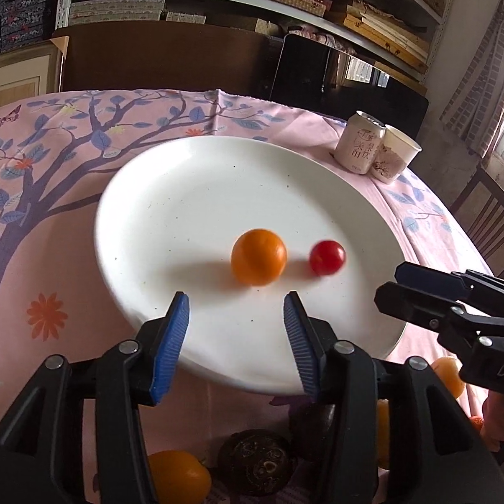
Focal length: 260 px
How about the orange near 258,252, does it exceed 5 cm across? No
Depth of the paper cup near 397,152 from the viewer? About 33.0 cm
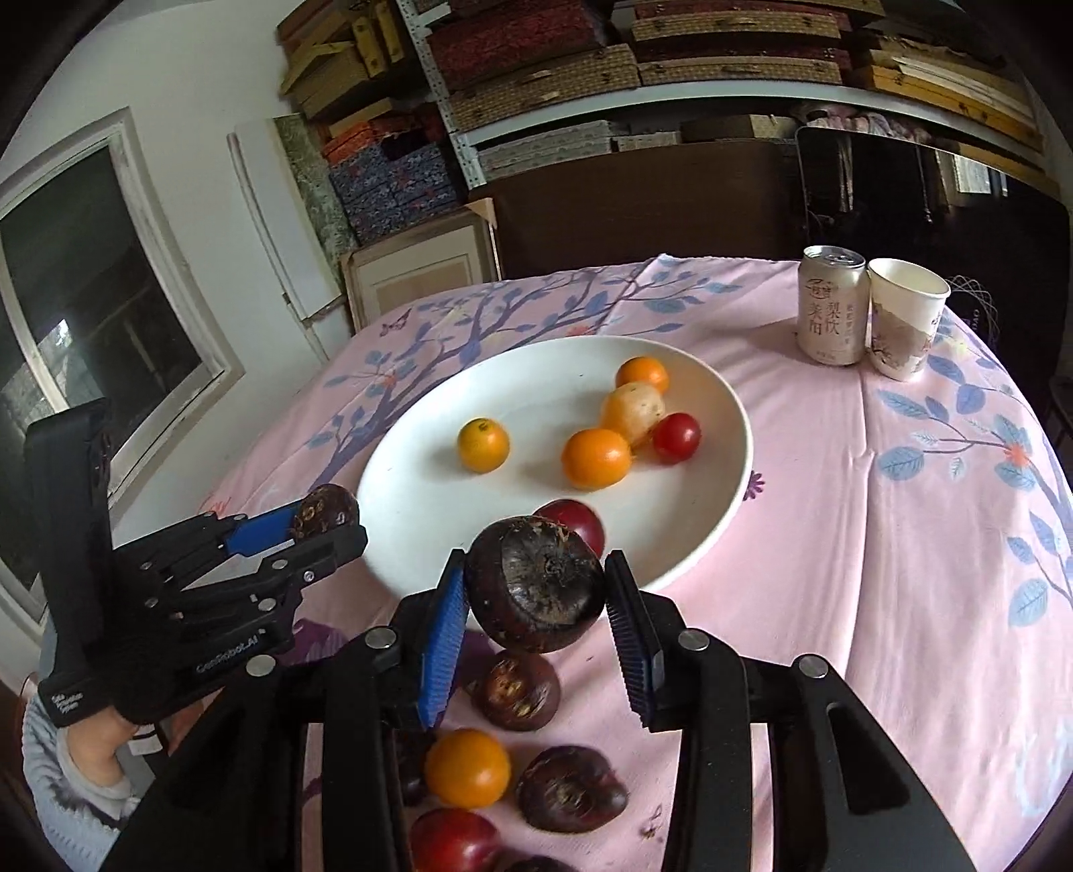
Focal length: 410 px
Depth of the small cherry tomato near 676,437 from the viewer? About 23.4 cm
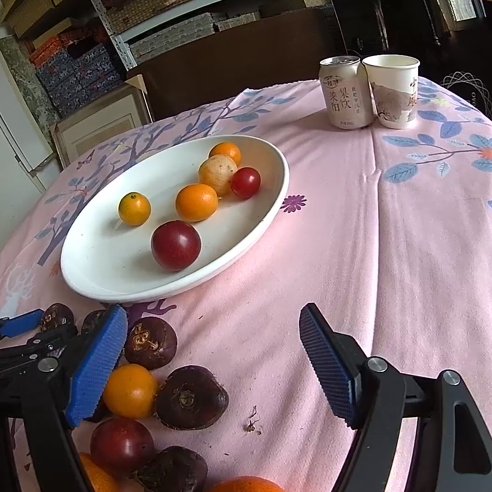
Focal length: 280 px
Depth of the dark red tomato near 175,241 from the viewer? About 21.7 cm
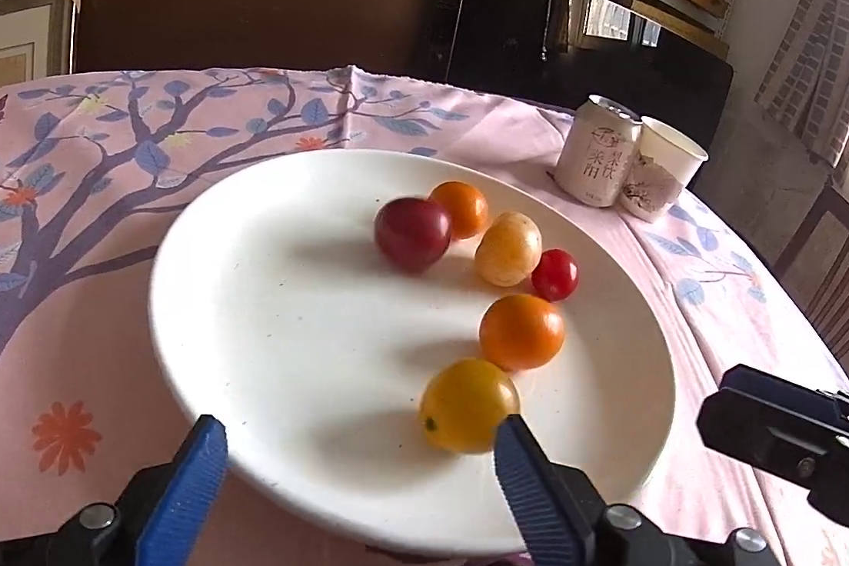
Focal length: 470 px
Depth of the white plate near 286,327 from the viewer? About 21.6 cm
